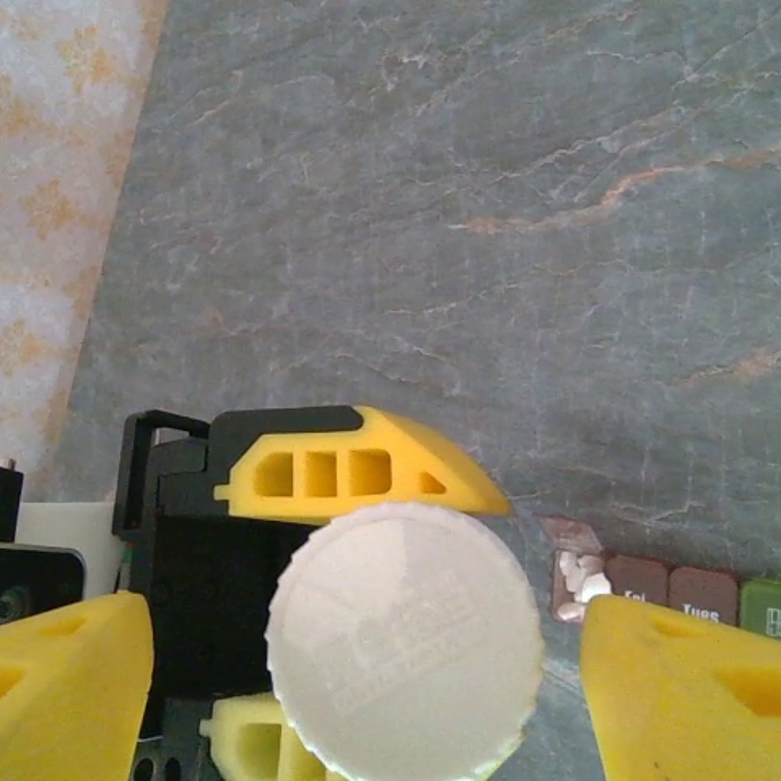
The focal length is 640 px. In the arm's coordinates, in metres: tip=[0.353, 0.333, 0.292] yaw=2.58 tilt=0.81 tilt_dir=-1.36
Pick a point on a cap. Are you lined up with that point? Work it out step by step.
Cap: at (405, 640)
Spot straight below the gripper: (367, 624)
Offset right in the image ≈ 0.005 m
Offset up in the image ≈ -0.002 m
Image right, in the arm's axes = (cos(yaw), sin(yaw)) = (cos(2.58), sin(2.58)) = (-0.846, 0.533)
Image up, in the arm's axes = (-sin(yaw), cos(yaw)) = (-0.533, -0.846)
Move = offset right · image right + offset up · image up = 0.005 · (-0.846, 0.533) + (-0.002) · (-0.533, -0.846) = (-0.003, 0.004) m
New position = tip + move = (0.353, 0.333) + (-0.003, 0.004) = (0.350, 0.337) m
Distance to move = √((-0.003)² + 0.004²) = 0.005 m
Lined up (within 0.02 m)? 0.005 < 0.02, so yes
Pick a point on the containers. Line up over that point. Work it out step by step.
Containers: at (684, 594)
Spot straight below the gripper: (367, 624)
Offset right in the image ≈ -0.001 m
Offset up in the image ≈ -0.043 m, ignoring height (the point only appears above the landing spot because of the viewpoint)
Image right, in the arm's axes = (cos(yaw), sin(yaw)) = (cos(2.58), sin(2.58)) = (-0.846, 0.533)
Image up, in the arm's axes = (-sin(yaw), cos(yaw)) = (-0.533, -0.846)
Move = offset right · image right + offset up · image up = -0.001 · (-0.846, 0.533) + (-0.043) · (-0.533, -0.846) = (0.024, 0.036) m
New position = tip + move = (0.353, 0.333) + (0.024, 0.036) = (0.377, 0.369) m
Distance to move = √(0.024² + 0.036²) = 0.043 m
Lined up before moving (within 0.02 m)? 0.043 ≥ 0.02, so no
